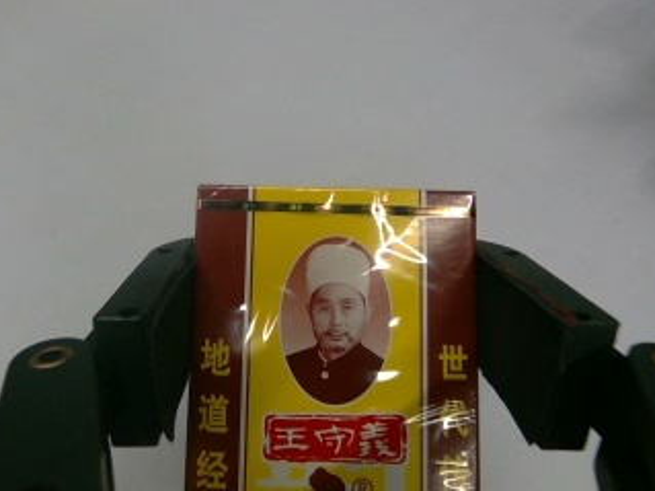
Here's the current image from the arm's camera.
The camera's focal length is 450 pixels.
Need depth of pixel [148, 183] from the camera. Give it in mm. Number only. -> 188
I want to know how far pixel [543, 352] is from the camera. Give it in mm. Number only. -> 74
Distance from camera to pixel [311, 362]: does it exceed 160mm? (yes/no) -> No.
Pixel [64, 138] and pixel [571, 321]: which one is nearer to the camera? -> pixel [571, 321]
Given pixel [265, 85] and pixel [284, 471], return the one farther from the camera. -> pixel [265, 85]
